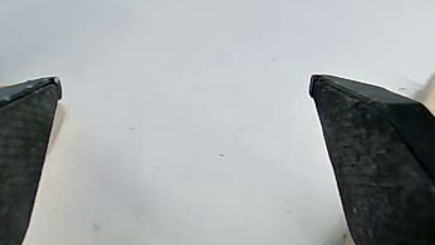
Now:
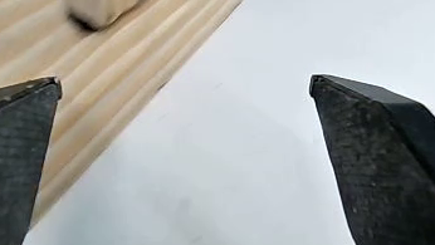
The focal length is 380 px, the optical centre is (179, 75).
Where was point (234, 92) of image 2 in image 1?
[138, 147]
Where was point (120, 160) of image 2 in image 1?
[41, 210]
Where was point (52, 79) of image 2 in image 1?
on the gripper
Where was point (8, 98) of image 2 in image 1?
on the gripper
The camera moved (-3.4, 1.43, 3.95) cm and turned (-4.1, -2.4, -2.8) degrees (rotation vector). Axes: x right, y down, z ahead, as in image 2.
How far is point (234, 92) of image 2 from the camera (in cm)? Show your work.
Match in image 1: (138, 147)
Lens distortion: small
Corrected for the turn = (138, 147) rotated by (4.1, 2.4, 2.8) degrees = (152, 117)
Disparity in x = 152 − 234 = -82 px
Pixels from centre = 152 − 179 = -27 px
Depth = (focal length × move right − pixels from centre × move ahead) ÷ disparity = (380 × (-3.4) − (-27) × 3.95) ÷ (-82) = (-1292 − (-106.65)) ÷ (-82) = -1185.35 ÷ (-82) = 14.5 cm
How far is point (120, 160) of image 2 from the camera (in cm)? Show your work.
Match in image 1: (41, 210)
Lens distortion: small
Corrected for the turn = (41, 210) rotated by (4.1, 2.4, 2.8) degrees = (56, 172)
Disparity in x = 56 − 120 = -64 px
Pixels from centre = 56 − 179 = -123 px
Depth = (focal length × move right − pixels from centre × move ahead) ÷ disparity = (380 × (-3.4) − (-123) × 3.95) ÷ (-64) = (-1292 − (-485.85)) ÷ (-64) = -806.15 ÷ (-64) = 12.6 cm
